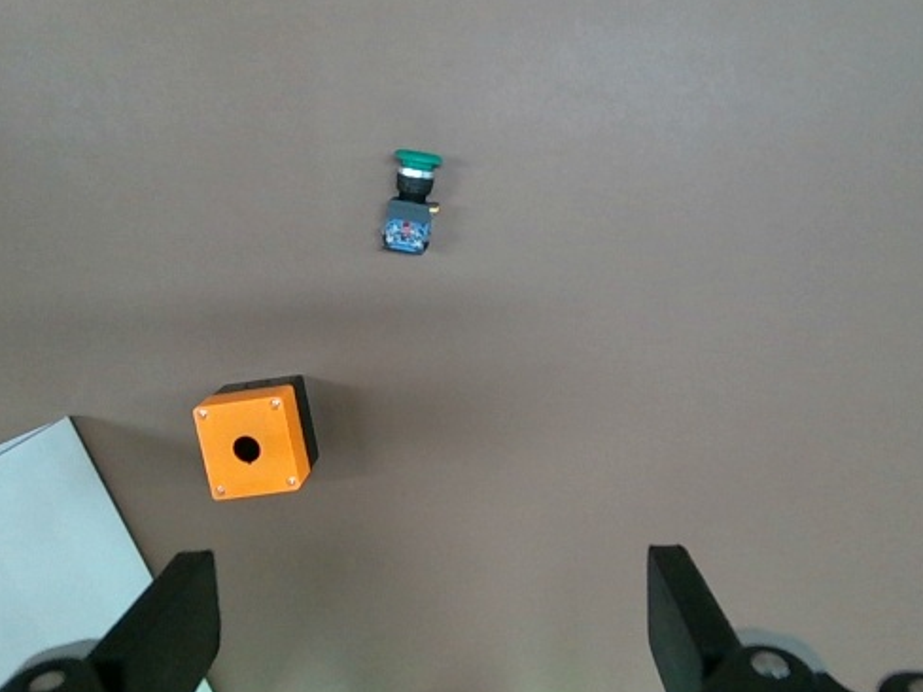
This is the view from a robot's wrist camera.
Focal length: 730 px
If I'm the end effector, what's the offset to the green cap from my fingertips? left: 3.1 centimetres, up: 11.6 centimetres, forward: 41.5 centimetres
